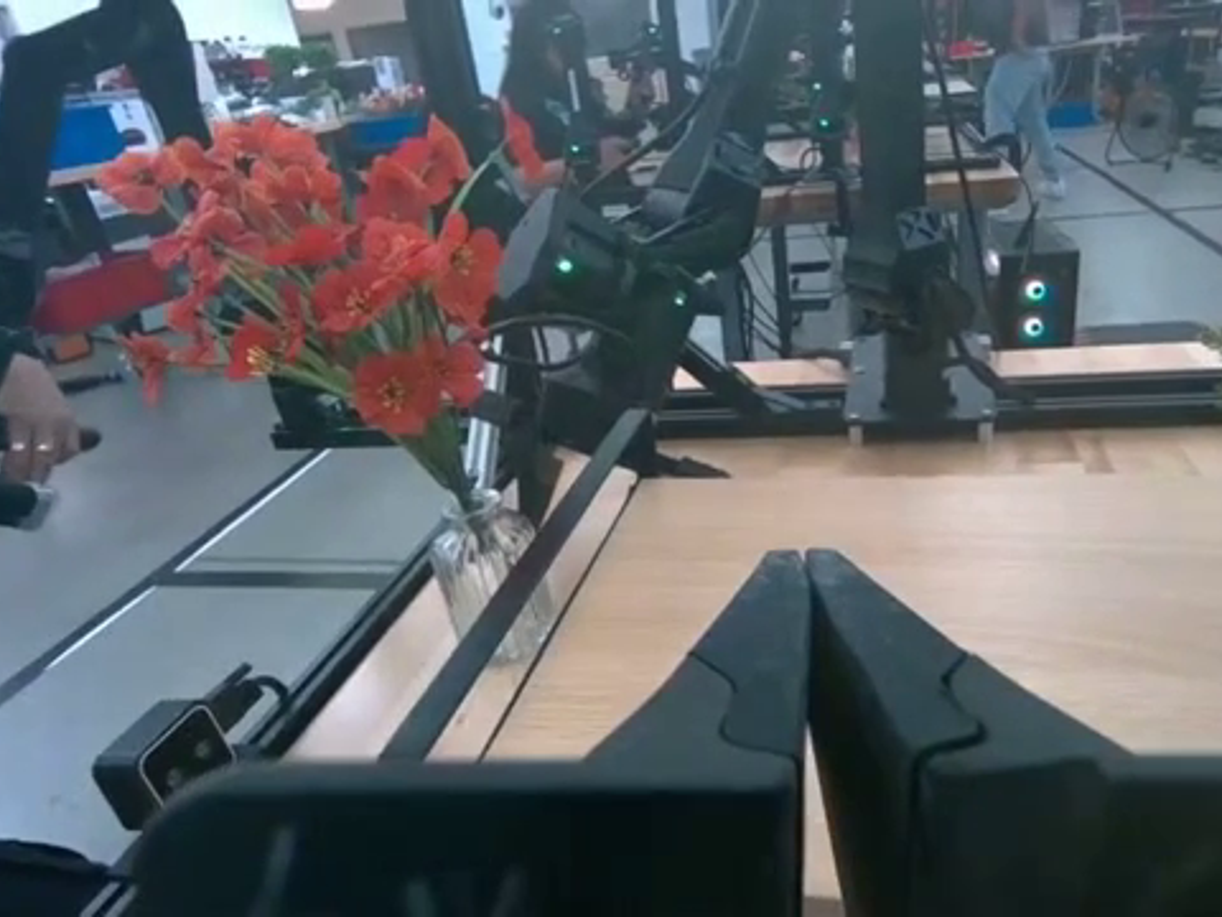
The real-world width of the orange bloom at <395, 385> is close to 33 mm.
